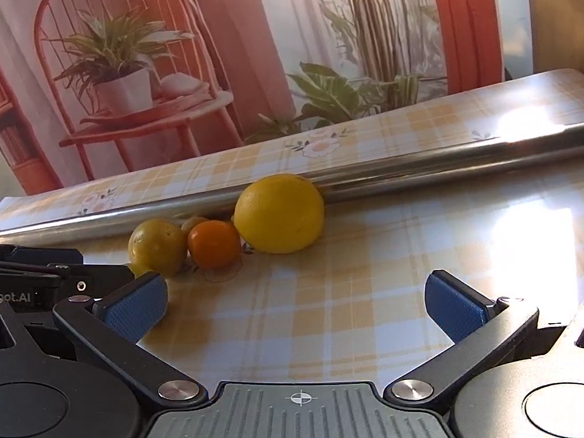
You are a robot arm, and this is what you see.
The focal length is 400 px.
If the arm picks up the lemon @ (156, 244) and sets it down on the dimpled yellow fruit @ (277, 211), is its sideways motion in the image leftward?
no
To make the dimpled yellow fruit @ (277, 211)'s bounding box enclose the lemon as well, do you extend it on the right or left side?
left
